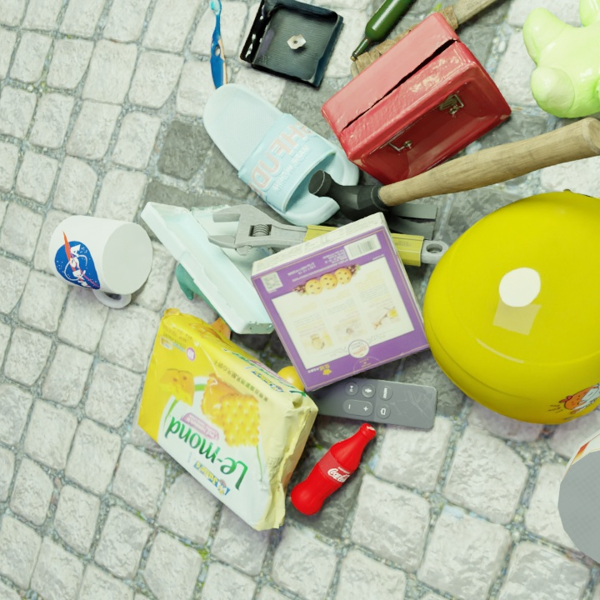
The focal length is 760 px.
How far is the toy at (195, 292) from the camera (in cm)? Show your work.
Edge pixels: (174, 269), (228, 337)
Real span: about 10.2 cm
Span in the image = sqrt((228 - 174)^2 + (337 - 269)^2) = 87 px
Distance = focal length * real span / span in the image = 760 * 10.2 / 87 = 89.1 cm
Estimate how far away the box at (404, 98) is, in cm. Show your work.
Edge pixels: (349, 160), (477, 61)
Real span: about 16.7 cm
Span in the image = sqrt((477 - 349)^2 + (160 - 61)^2) = 162 px
Distance = focal length * real span / span in the image = 760 * 16.7 / 162 = 78.3 cm
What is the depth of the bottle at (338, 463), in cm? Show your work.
Edge pixels: (372, 427), (296, 509)
Real span: about 12.1 cm
Span in the image = sqrt((372 - 296)^2 + (509 - 427)^2) = 112 px
Distance = focal length * real span / span in the image = 760 * 12.1 / 112 = 82.1 cm
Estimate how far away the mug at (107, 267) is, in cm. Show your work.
Edge pixels: (49, 254), (153, 254)
Real span: about 13.3 cm
Span in the image = 153 - 49 = 104 px
Distance = focal length * real span / span in the image = 760 * 13.3 / 104 = 97.2 cm
